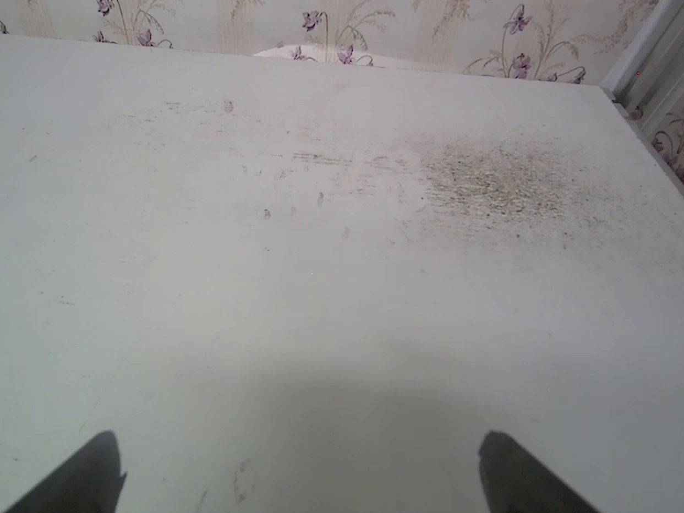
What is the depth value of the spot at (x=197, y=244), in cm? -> I'd estimate 22.1 cm.
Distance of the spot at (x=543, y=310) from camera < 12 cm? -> no
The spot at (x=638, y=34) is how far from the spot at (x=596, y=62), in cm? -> They're about 3.7 cm apart.
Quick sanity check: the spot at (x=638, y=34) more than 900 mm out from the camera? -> no
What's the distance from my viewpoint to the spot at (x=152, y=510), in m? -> I'd say 0.143 m.
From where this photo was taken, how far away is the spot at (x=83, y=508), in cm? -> That's 7.7 cm.
